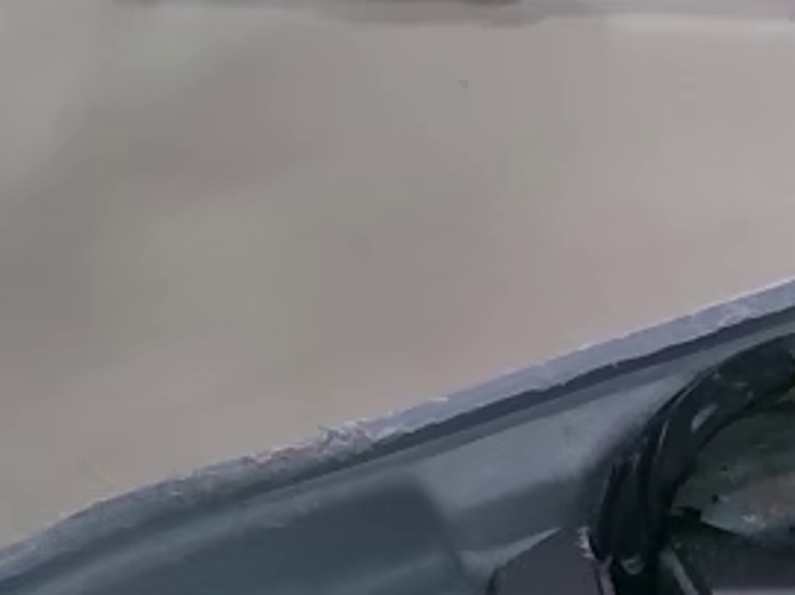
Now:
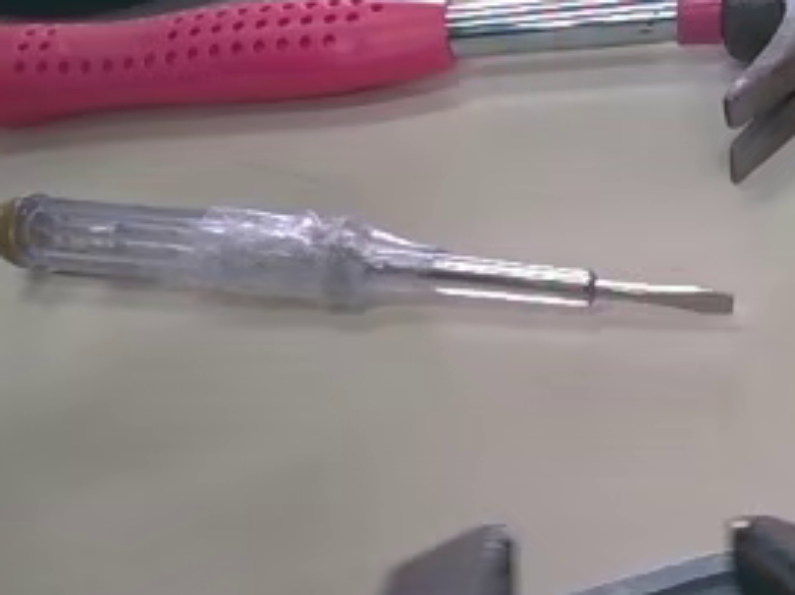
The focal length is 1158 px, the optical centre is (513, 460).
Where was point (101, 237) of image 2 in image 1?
out of view
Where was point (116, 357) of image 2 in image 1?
[230, 62]
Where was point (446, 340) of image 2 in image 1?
[615, 31]
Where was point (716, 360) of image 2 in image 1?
out of view
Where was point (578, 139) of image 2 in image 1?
out of view
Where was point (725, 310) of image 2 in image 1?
out of view
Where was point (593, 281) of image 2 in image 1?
out of view
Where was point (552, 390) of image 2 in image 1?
[746, 87]
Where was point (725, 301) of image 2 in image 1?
out of view
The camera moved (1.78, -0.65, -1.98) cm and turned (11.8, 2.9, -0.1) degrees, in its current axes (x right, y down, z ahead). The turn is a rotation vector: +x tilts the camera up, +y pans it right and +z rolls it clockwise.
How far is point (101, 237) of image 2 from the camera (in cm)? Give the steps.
Match in image 1: out of view, so can't triangulate
Depth by eye ≈ 21.1 cm
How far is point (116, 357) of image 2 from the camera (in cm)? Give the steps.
Match in image 1: (230, 62)
Lens distortion: small
Corrected for the turn = (230, 62) rotated by (-11.8, -2.9, 0.1) degrees = (182, 310)
Shift in x = 182 − 116 = 66 px
Pixels from centre = 182 − 513 = -331 px
Depth = (focal length × move right − pixels from centre × move ahead) / shift = (1158 × 1.78 − (-331) × (-1.98)) / 66 = (2061.24 − 655.38) / 66 = 1405.86 / 66 = 21.3 cm
